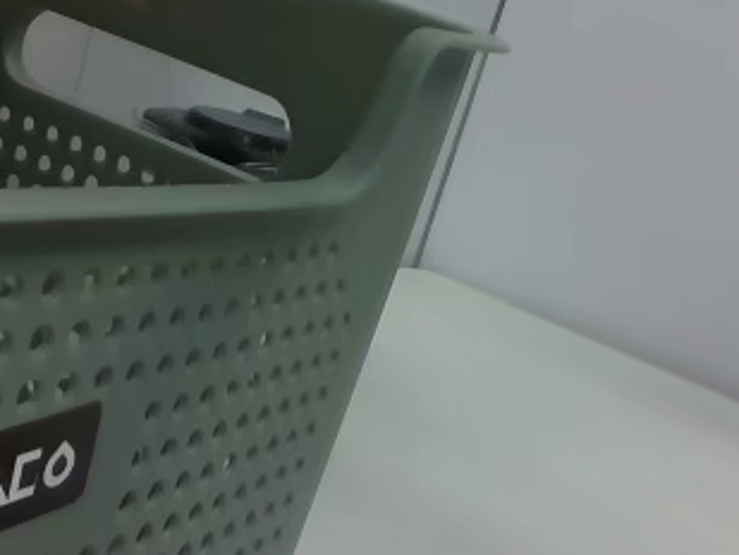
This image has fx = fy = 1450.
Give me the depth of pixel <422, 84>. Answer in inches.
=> About 12.9 inches.
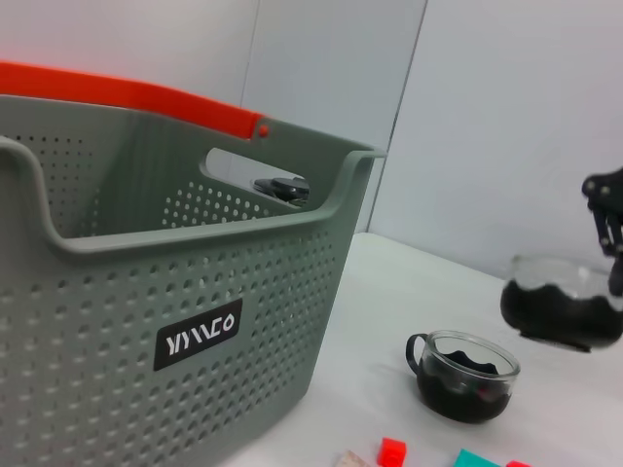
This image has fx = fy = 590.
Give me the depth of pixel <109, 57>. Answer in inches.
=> About 19.6 inches.
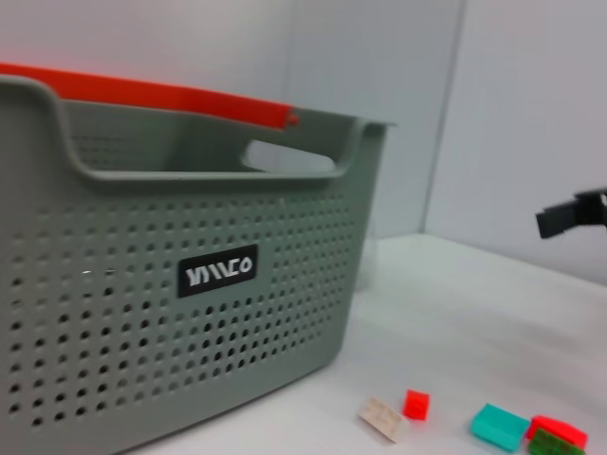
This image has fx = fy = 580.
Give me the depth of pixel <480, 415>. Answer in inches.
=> About 15.6 inches.
